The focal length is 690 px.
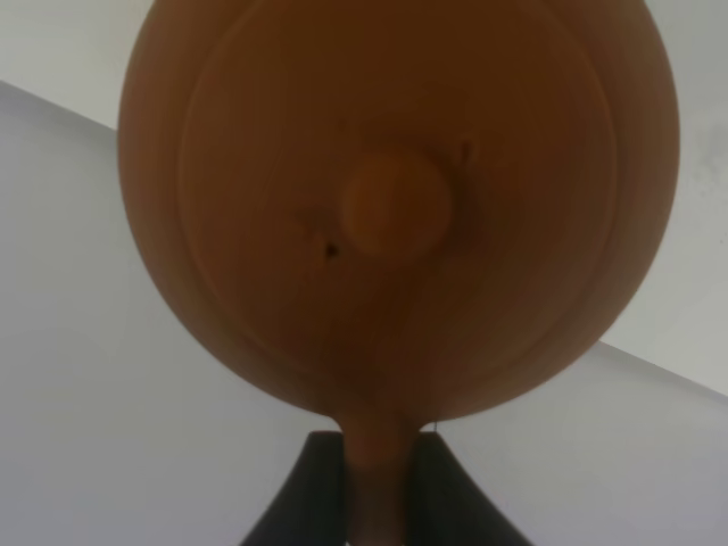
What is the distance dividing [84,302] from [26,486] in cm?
9.6

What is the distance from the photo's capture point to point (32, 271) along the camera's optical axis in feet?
0.952

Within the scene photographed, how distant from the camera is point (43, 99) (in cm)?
24.8

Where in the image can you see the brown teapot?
(398, 205)

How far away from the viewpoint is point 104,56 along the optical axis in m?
0.234

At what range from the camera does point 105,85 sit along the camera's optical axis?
9.44 inches

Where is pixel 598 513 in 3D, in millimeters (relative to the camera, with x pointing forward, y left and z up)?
(327, -111, -114)

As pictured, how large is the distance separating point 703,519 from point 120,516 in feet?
0.899

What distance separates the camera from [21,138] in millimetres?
262

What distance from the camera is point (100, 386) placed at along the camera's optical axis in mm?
310

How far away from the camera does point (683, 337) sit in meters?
0.297

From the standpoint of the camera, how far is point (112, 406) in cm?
31.2

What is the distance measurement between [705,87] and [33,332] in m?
0.279

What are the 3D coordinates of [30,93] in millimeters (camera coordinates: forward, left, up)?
(248, 118, 62)

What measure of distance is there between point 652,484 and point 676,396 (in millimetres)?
45
